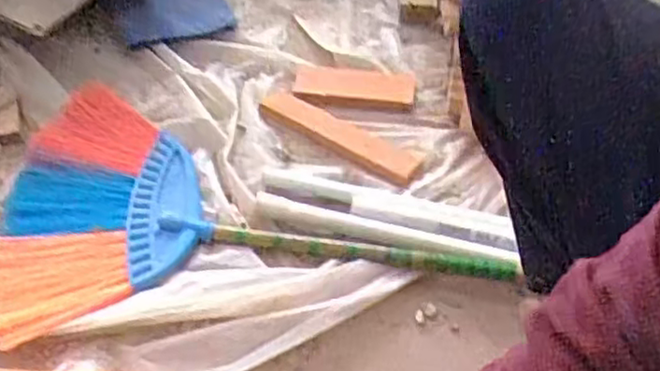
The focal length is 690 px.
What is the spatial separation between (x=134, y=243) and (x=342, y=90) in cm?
33.7

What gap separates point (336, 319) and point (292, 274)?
6.2cm

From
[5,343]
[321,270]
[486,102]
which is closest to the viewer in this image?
[486,102]

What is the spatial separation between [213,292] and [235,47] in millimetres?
376

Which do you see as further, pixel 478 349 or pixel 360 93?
pixel 360 93

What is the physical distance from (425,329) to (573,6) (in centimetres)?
35.2

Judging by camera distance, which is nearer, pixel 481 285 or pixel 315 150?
pixel 481 285

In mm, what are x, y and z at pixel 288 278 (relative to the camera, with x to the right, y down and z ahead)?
(-41, 91, 671)

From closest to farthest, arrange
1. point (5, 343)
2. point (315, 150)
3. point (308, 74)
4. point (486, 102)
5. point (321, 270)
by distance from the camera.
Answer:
point (486, 102) < point (5, 343) < point (321, 270) < point (315, 150) < point (308, 74)

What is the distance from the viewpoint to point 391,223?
2.398 feet

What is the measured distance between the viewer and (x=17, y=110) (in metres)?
0.816

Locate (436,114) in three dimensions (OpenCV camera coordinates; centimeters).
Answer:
(13.4, -8.9, 86.4)

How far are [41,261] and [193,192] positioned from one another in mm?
166

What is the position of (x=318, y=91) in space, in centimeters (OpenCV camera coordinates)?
(-1.5, -12.1, 87.7)

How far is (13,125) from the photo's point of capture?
2.592ft

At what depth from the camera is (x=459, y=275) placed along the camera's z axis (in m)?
0.694

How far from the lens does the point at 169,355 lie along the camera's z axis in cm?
63.5

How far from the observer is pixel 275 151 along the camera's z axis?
80.7cm

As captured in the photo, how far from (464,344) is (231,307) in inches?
8.85

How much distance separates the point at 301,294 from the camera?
0.661 meters

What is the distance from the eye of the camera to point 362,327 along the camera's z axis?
2.171 ft

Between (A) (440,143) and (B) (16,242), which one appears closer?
(B) (16,242)

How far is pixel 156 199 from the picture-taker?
0.740m
